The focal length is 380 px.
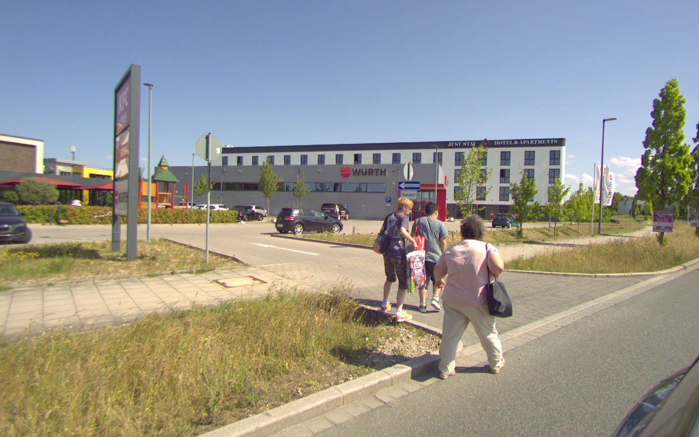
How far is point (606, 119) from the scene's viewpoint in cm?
2379

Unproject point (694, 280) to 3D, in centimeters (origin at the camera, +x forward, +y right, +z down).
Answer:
(876, 796, 138)

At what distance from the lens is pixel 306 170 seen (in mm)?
49385

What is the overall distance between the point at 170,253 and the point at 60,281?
388 centimetres

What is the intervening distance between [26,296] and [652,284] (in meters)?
11.7

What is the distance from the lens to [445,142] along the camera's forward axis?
72760 mm

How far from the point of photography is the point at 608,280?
8.42 meters

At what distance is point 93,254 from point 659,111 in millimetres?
20917

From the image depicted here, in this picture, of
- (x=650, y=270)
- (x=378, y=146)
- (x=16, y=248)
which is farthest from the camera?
(x=378, y=146)

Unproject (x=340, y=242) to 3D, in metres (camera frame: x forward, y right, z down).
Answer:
(14.53, -0.36, 0.88)

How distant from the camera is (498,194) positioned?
69.8m

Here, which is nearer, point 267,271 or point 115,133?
point 267,271

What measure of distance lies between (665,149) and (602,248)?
6.26 metres

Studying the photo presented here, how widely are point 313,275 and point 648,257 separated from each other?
9.30 metres

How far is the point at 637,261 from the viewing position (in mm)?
10176

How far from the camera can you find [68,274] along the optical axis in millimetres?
6893

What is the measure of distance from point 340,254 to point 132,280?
18.3 ft

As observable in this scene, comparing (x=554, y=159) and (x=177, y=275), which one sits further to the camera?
(x=554, y=159)

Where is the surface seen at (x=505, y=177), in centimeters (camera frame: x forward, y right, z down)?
(6941, 2865, -730)

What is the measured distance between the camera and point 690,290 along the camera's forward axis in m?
7.50

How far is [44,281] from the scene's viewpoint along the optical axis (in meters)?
6.51

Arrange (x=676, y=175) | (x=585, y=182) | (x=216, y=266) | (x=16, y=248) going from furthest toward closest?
(x=585, y=182)
(x=676, y=175)
(x=16, y=248)
(x=216, y=266)
